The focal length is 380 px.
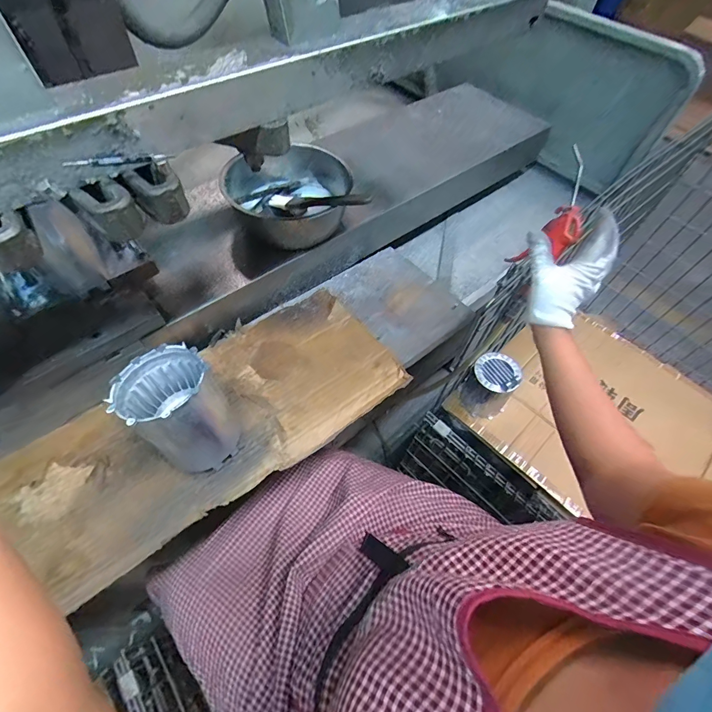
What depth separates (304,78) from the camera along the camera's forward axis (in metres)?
0.320

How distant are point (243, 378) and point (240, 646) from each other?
1.093 ft

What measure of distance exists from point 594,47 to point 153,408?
95.7 cm

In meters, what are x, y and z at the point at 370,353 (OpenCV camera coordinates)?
(0.020, -0.003, 0.537)

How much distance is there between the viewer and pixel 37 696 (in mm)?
217

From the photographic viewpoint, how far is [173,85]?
10.53 inches

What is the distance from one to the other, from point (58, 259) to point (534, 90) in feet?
3.248

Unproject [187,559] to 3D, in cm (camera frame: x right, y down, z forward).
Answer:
(-26.3, 31.8, 59.3)

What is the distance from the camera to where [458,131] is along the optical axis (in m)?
0.820

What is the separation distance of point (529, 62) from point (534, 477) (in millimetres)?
844

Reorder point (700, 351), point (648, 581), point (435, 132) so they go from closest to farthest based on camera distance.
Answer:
point (648, 581) < point (435, 132) < point (700, 351)

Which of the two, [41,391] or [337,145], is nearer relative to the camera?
[41,391]

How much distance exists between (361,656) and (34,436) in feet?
1.454

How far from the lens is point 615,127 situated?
2.503 feet

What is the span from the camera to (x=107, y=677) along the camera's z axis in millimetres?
593

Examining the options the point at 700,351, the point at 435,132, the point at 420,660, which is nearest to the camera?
the point at 420,660

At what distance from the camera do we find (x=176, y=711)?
63.8cm

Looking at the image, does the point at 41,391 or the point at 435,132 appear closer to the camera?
the point at 41,391

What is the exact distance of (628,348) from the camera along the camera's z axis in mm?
869

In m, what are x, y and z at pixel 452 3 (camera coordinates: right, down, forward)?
(0.099, -0.363, 0.391)

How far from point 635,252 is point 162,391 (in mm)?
1378

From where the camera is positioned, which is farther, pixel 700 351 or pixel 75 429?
pixel 700 351

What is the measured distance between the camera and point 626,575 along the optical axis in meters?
0.231
